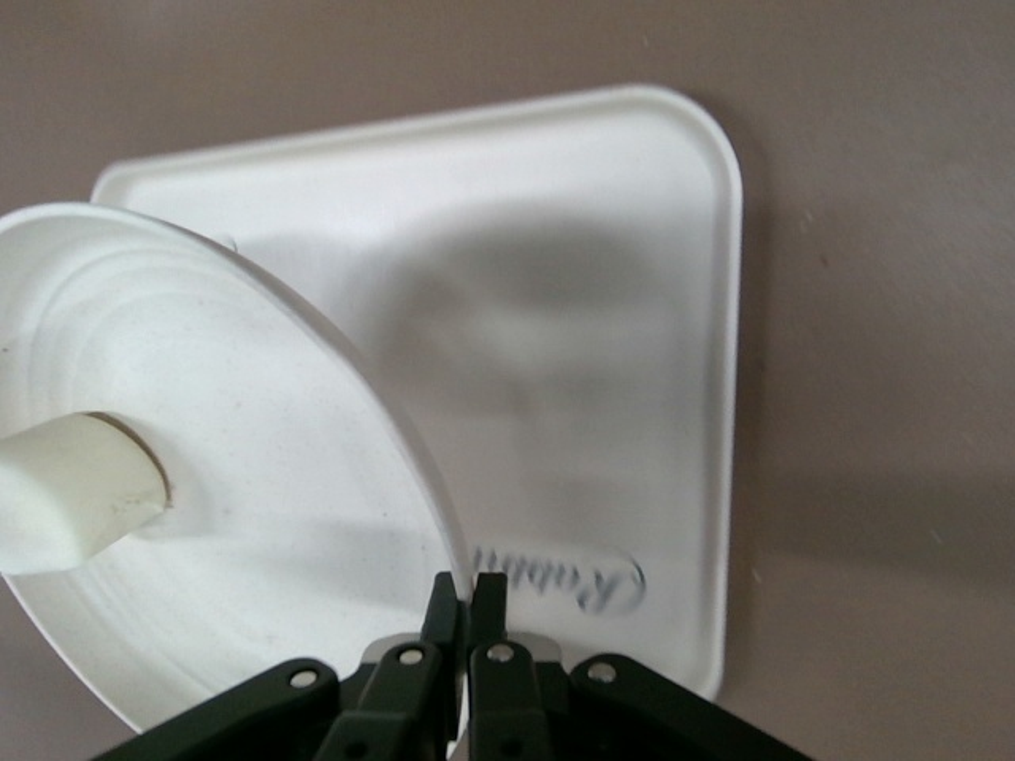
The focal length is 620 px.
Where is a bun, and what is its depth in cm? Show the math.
Location: (73, 493)
Edges: (76, 414), (87, 558)
Apparent size = √((87 − 76)² + (558 − 414)²) = 144 px
Real size ≈ 4.5 cm
Depth = focal length × real size ÷ apparent size = 620 × 4.5 ÷ 144 = 19.4 cm
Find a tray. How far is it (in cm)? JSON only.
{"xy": [635, 317], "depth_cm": 20.8}
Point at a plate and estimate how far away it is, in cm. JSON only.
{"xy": [270, 476], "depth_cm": 18.9}
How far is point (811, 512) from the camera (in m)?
0.20
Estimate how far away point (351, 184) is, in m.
0.25
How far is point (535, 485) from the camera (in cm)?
23.9
